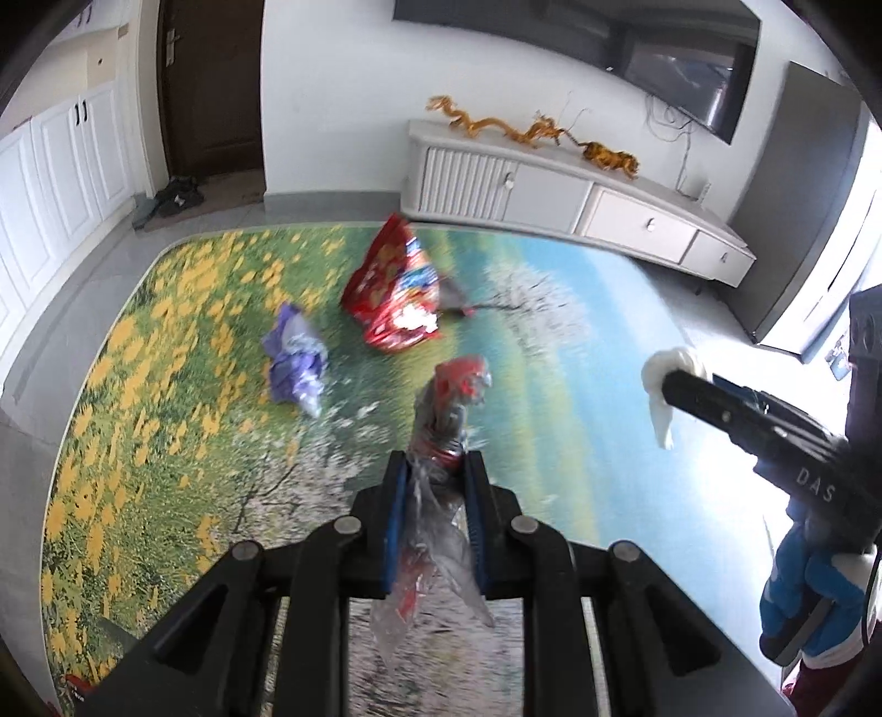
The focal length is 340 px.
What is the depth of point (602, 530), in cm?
16.7
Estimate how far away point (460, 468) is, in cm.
11.4
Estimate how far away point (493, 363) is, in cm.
23.3
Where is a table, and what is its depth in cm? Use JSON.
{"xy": [579, 386], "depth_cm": 23.1}
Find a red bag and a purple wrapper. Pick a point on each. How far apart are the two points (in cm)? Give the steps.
Red bag: pixel (397, 293), depth ~ 20.2 cm
Purple wrapper: pixel (295, 359), depth ~ 17.5 cm
Gap in the image plane ~ 6.8 cm
Depth gap = 20.2 - 17.5 = 2.7 cm
Total distance = sqrt(gap in the image plane**2 + depth gap**2) = sqrt(6.8**2 + 2.7**2) = 7.3 cm
